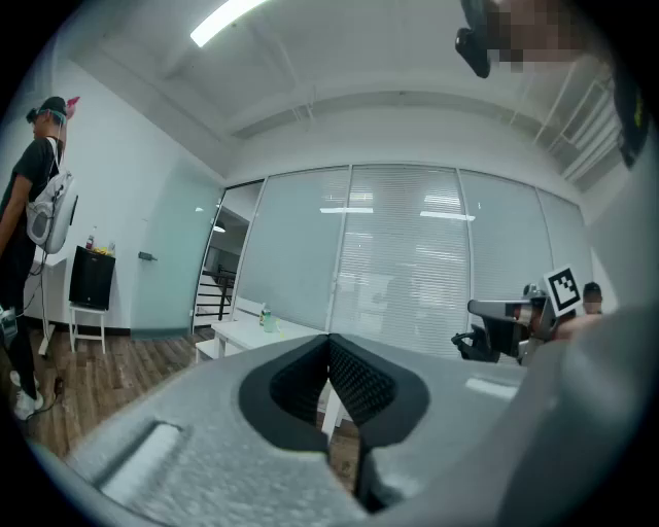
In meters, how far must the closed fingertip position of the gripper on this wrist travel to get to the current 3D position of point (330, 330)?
1.255

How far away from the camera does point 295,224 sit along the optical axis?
62.09 inches

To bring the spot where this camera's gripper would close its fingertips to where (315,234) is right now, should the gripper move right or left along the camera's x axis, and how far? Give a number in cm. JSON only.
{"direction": "left", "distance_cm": 16.4}

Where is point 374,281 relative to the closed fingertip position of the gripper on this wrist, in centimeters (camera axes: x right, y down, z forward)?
(34.1, 12.1, 112.5)

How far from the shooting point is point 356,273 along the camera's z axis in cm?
129.1

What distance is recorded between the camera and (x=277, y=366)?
2.58 inches

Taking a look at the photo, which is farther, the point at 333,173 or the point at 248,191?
the point at 248,191

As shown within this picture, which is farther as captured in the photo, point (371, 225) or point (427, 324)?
point (371, 225)

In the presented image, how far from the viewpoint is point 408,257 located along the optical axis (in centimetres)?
119.3

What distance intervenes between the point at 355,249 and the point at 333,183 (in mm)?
791

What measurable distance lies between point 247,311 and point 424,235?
1793mm

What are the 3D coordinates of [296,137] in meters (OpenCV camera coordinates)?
(-0.538, -1.862, 1.950)

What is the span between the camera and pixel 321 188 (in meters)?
1.589

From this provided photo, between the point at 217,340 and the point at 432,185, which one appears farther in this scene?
the point at 432,185

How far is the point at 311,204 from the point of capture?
5.176ft

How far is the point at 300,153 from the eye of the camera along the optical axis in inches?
71.68

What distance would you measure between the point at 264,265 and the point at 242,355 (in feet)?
5.411

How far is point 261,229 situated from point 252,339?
1.305 meters

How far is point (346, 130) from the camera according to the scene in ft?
5.619

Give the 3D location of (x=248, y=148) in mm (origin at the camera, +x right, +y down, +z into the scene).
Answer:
(-1509, -2035, 2259)

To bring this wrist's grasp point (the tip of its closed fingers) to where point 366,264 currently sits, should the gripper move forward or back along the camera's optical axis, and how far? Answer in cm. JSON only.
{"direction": "forward", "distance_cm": 117.6}

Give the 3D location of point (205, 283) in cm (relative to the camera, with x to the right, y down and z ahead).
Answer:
(-222.8, 41.4, 227.8)

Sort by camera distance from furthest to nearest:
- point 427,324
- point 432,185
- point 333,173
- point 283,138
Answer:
point 283,138
point 333,173
point 432,185
point 427,324

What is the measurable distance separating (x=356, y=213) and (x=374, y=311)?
0.888 m

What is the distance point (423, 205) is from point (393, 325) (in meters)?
1.082

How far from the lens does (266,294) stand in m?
1.495

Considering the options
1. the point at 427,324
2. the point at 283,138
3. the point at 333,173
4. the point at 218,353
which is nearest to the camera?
the point at 218,353
